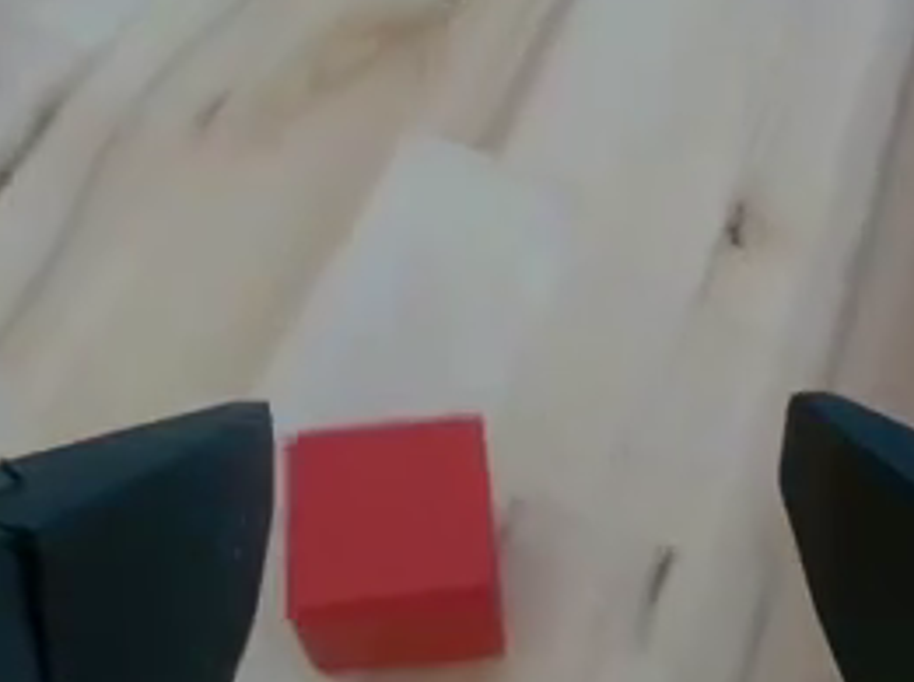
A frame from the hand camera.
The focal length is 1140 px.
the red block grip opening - 3.0 cm
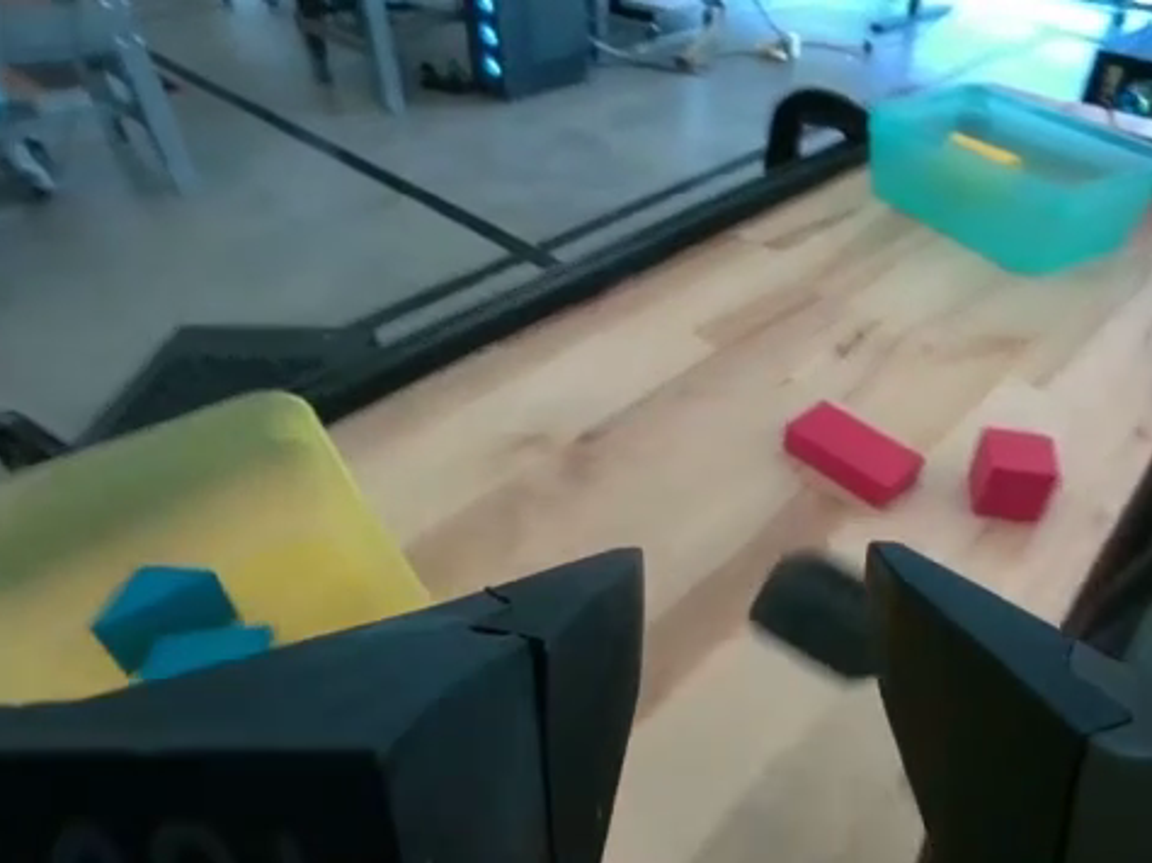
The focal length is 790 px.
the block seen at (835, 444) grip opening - 3.1 cm
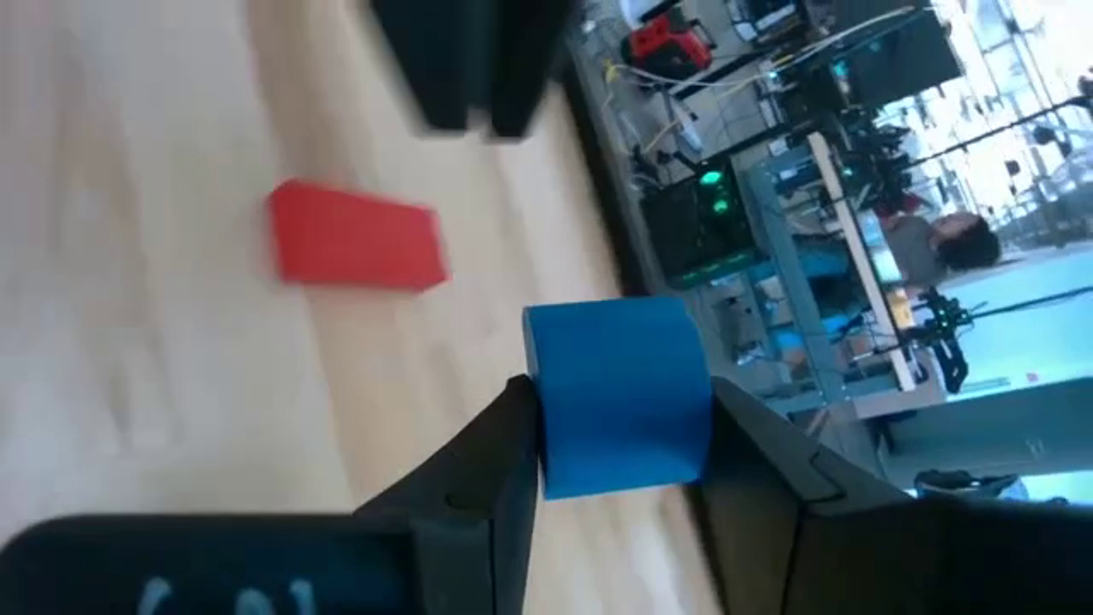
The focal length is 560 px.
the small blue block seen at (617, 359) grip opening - 2.9 cm
